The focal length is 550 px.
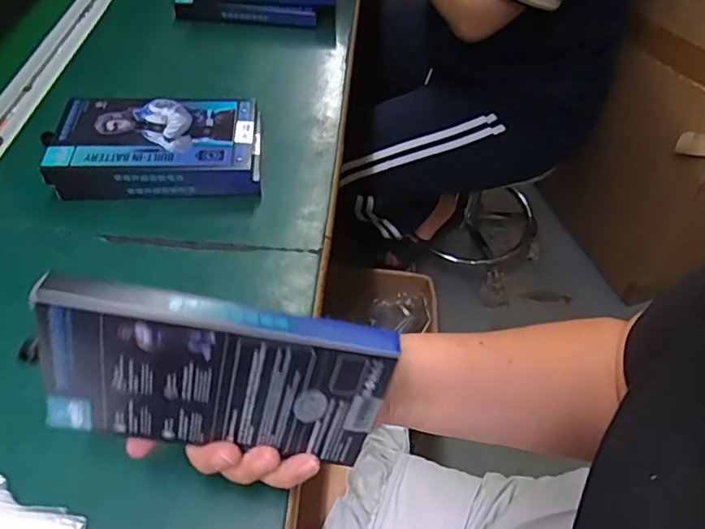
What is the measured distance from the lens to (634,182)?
3.403 ft

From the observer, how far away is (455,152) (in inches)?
35.89

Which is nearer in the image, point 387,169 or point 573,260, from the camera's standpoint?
point 387,169

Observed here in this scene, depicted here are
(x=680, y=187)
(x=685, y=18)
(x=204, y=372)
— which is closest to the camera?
(x=204, y=372)

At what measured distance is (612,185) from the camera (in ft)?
3.44

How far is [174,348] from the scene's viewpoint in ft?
0.84

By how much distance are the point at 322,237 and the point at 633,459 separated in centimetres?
28.9

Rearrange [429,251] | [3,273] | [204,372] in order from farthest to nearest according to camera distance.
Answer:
1. [429,251]
2. [3,273]
3. [204,372]

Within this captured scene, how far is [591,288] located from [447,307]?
0.34 m

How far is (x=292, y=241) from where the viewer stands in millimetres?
449

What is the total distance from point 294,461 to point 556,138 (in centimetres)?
80.3

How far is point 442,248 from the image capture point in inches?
49.79

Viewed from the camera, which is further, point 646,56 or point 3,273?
point 646,56

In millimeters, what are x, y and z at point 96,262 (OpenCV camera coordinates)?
(-196, -2, 423)

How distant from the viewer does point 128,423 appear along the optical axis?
0.950 feet

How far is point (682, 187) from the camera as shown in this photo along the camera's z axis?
1016 millimetres

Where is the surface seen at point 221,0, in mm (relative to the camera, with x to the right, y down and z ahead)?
(-152, -306, 640)

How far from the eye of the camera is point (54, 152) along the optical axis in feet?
1.47

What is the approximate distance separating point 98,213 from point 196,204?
3.09 inches

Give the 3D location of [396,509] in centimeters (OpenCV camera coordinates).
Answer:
(3.5, 19.3, 43.7)

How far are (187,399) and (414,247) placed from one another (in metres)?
0.99

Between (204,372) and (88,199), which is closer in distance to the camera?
(204,372)

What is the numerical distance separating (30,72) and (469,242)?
3.141 ft
